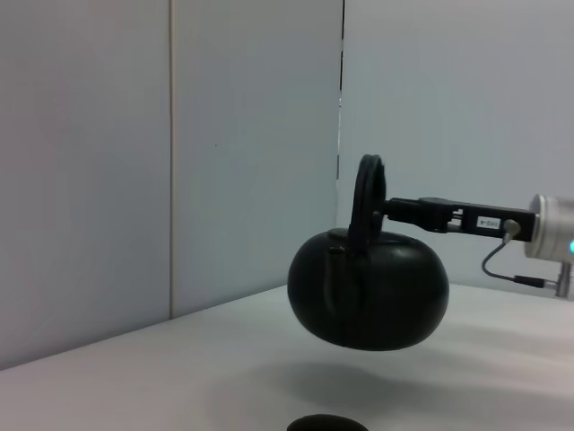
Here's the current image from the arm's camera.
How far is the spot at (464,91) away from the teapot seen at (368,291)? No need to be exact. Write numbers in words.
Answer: Fifty-eight centimetres.
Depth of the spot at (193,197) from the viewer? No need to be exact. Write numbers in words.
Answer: Sixty-eight centimetres.
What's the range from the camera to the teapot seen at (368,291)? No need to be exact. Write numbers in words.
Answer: Thirty-eight centimetres.
